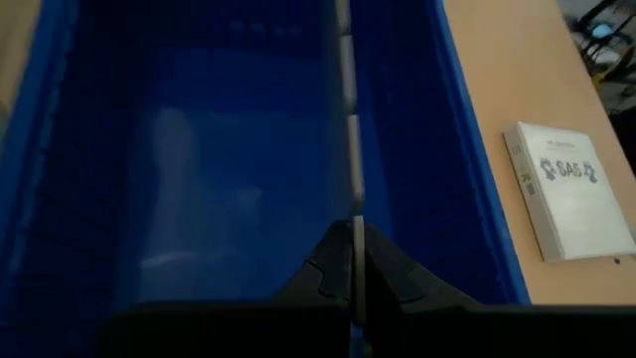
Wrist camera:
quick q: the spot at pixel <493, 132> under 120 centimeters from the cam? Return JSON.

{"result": true}

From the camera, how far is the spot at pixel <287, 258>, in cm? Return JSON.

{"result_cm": 43}

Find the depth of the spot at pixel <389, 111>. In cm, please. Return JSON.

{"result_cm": 51}

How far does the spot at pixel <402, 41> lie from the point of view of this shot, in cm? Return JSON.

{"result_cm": 48}

